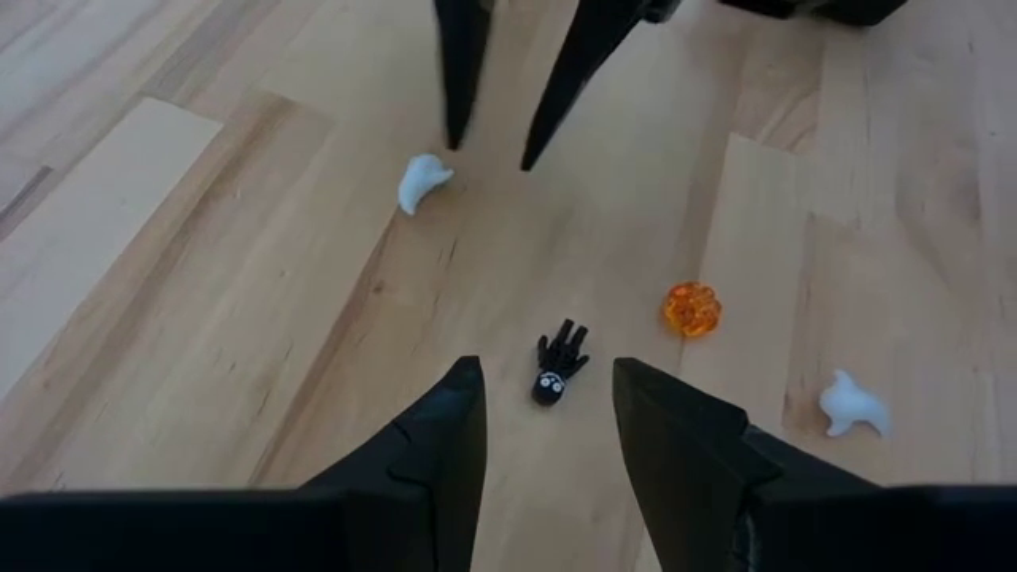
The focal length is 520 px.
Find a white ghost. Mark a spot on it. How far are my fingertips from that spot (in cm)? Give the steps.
Where the fingertips would meet: at (559, 381), depth ≈ 11.0 cm
White ghost: at (425, 175), depth ≈ 23.6 cm
Forward = object depth - fingertip depth = 23.6 - 11.0 = 12.6 cm
Right of the fingertips ≈ -5.0 cm
Down from the fingertips ≈ -7.2 cm
Straight-line distance = √(forward² + right² + down²) = √(12.6² + (-5.0)² + (-7.2)²) = 15.3 cm
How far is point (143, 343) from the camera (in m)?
0.20
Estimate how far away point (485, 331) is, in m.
0.21
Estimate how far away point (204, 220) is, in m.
0.22
